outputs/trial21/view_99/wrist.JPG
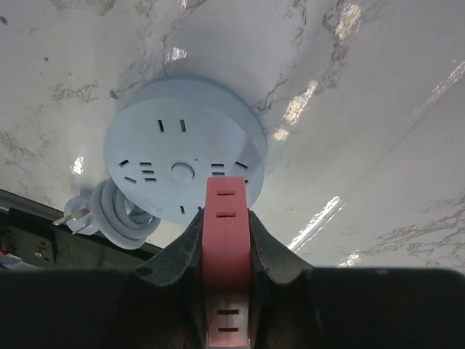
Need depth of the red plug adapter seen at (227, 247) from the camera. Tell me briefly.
I'd estimate 9 cm.
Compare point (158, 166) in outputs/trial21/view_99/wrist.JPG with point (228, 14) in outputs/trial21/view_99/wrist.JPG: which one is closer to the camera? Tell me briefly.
Looks like point (228, 14) in outputs/trial21/view_99/wrist.JPG.
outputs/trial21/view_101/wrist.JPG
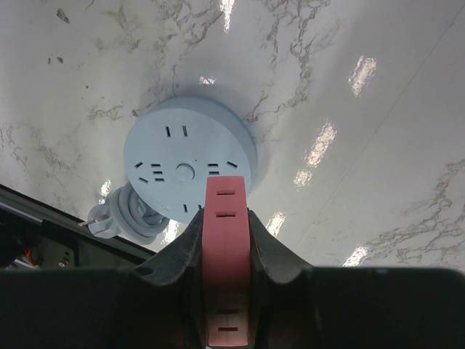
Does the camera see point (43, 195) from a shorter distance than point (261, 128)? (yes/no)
No
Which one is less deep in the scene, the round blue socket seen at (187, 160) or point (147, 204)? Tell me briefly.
The round blue socket seen at (187, 160) is closer.
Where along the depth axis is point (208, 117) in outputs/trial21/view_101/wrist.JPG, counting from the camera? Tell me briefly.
Point (208, 117) in outputs/trial21/view_101/wrist.JPG sits about 19 cm away.
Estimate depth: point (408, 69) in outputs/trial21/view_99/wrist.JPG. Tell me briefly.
About 14 cm.
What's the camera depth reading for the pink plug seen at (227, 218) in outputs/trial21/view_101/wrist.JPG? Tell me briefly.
The depth is 10 cm.
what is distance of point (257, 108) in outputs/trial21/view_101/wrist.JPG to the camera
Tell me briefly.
Maybe 21 cm.
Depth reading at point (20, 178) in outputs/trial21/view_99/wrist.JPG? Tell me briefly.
27 cm.
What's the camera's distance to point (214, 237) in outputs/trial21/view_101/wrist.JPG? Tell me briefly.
That's 10 cm.
